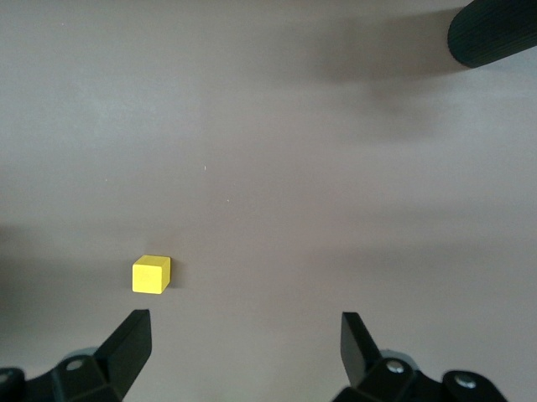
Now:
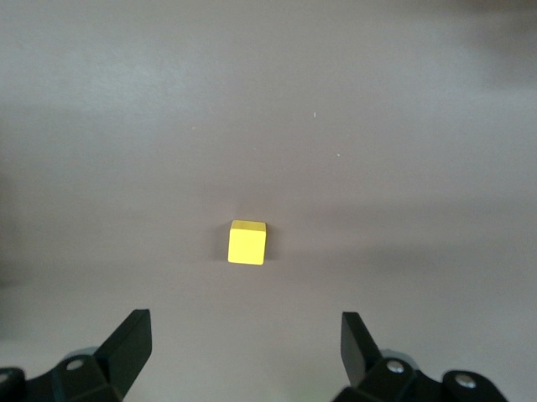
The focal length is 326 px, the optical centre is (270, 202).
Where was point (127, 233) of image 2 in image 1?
[57, 265]
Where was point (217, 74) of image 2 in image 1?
[123, 136]
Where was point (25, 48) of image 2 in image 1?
out of view
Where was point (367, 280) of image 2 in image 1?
[261, 306]
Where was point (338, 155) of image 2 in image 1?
[227, 200]
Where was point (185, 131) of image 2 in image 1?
[99, 182]
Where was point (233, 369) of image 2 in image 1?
[152, 381]
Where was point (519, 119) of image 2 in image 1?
[382, 168]
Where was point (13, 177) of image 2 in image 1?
out of view
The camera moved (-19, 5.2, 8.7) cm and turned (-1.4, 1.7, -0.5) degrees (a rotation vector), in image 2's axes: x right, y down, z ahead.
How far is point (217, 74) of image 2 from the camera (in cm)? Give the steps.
Same point in image 1: (123, 136)
Lens distortion: small
With the camera's turn undone = (123, 136) rotated by (1.4, -1.7, 0.5) degrees = (111, 125)
Shift in x = 111 - 217 = -106 px
Pixels from centre = 111 - 270 = -159 px
Depth = (focal length · move right - pixels from centre · move ahead) / shift = (326 · (-19) - (-159) · 8.7) / (-106) = (-6194 - (-1383.3)) / (-106) = -4810.7 / (-106) = 45.4 cm
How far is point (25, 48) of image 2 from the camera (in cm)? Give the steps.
Same point in image 1: out of view, so can't triangulate
Estimated depth ≈ 43.3 cm
